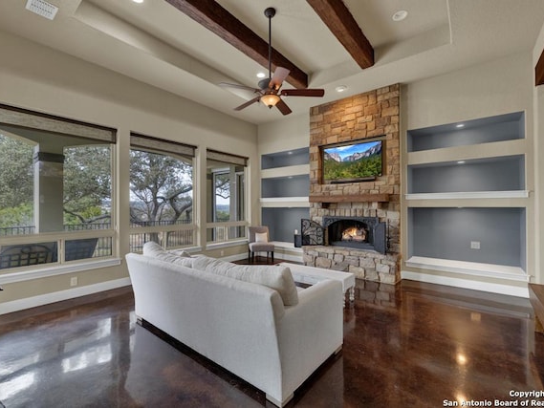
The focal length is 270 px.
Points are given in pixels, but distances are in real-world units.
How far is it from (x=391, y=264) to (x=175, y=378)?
3.78 m

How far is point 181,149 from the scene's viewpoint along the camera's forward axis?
5.40 metres

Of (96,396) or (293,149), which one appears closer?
(96,396)

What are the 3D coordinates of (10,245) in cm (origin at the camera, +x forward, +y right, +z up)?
(341, -337, -53)

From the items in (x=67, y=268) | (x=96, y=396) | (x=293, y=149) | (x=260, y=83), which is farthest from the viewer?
(x=293, y=149)

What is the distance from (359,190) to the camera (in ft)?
17.1

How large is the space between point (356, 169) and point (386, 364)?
3.62 metres

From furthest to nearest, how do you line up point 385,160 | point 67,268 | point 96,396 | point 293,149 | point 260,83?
point 293,149 > point 385,160 > point 67,268 > point 260,83 > point 96,396

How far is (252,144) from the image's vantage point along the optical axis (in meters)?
6.93

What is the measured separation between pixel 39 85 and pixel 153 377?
155 inches

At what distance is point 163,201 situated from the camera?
203 inches

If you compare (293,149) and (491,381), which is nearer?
(491,381)

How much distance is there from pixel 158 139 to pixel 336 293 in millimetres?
4256

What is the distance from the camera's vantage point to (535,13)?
10.2ft

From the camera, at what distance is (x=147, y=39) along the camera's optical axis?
147 inches

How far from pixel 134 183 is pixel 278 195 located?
149 inches

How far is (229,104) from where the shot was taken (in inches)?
222

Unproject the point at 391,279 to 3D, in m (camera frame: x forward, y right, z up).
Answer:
(4.63, 2.03, -1.28)

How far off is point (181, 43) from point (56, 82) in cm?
180

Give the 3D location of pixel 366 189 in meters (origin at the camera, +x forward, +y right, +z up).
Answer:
(5.13, 1.78, 0.27)

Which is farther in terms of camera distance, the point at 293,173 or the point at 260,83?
the point at 293,173

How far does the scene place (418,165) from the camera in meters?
4.87

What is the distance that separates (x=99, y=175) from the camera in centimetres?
432
